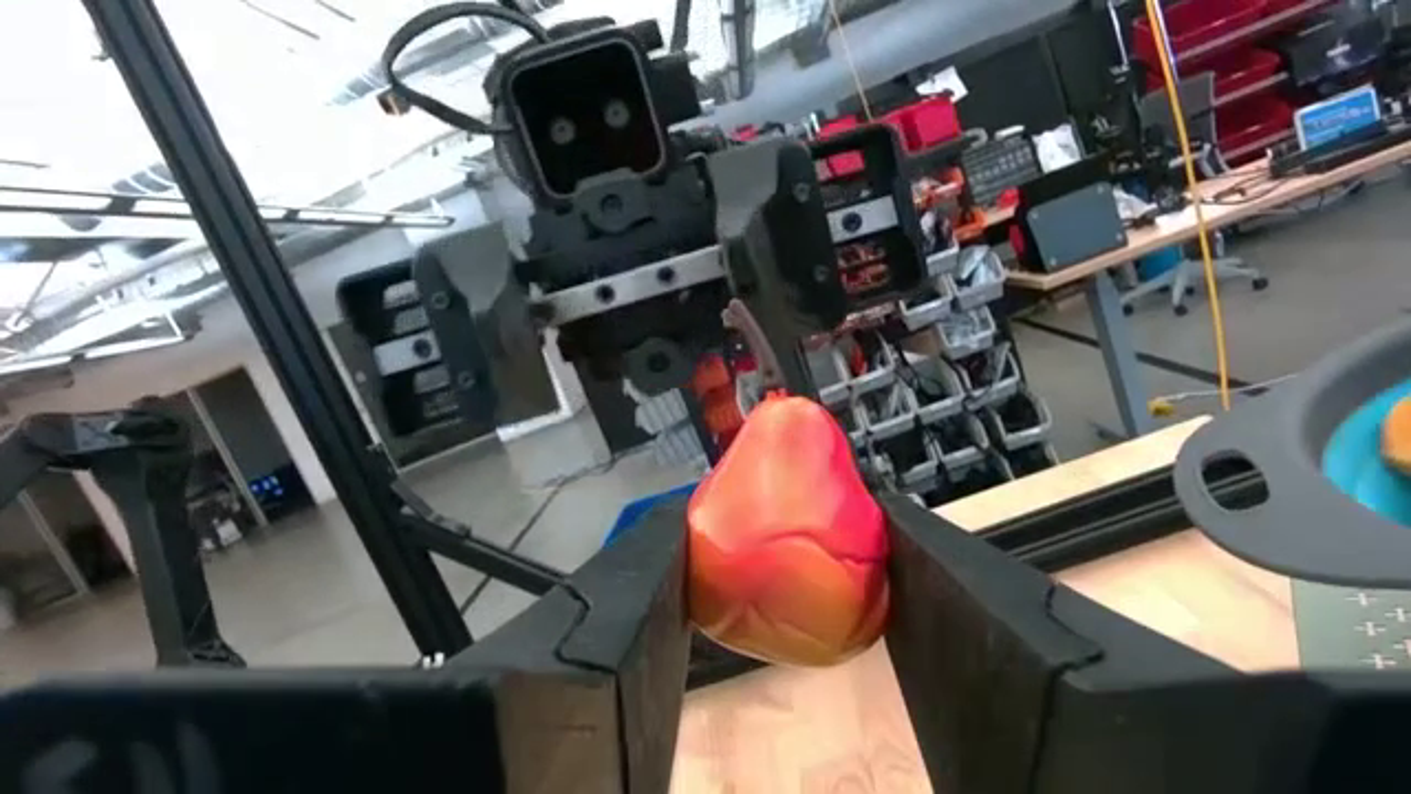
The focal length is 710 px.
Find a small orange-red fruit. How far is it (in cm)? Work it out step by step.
Pixel: (788, 530)
Edges: (788, 395), (788, 664)
Apparent span = 664 − 395 = 269 px
Actual span ≈ 3.6 cm
Depth = focal length × actual span ÷ apparent span = 710 × 3.6 ÷ 269 = 9.5 cm
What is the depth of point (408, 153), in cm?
467.3
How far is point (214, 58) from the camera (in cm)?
339.9
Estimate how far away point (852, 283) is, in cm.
23.4
